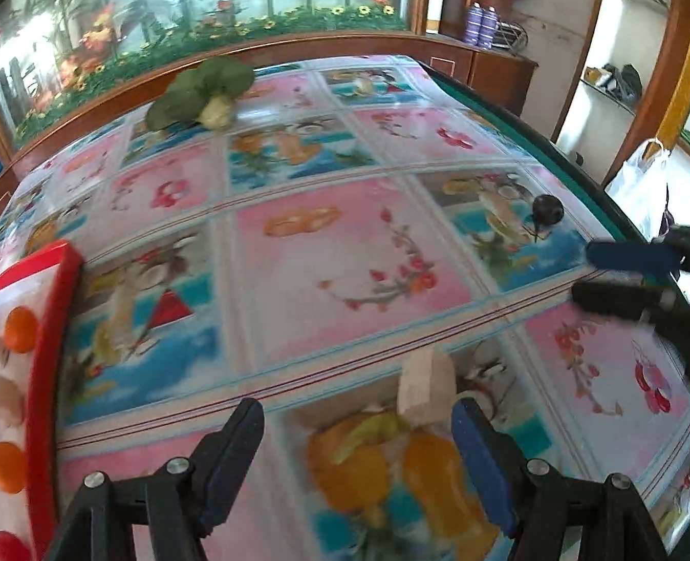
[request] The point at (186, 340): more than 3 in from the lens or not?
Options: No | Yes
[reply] Yes
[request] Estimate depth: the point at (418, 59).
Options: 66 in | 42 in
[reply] 42 in
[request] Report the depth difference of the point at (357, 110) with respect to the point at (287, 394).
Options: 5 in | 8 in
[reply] 8 in
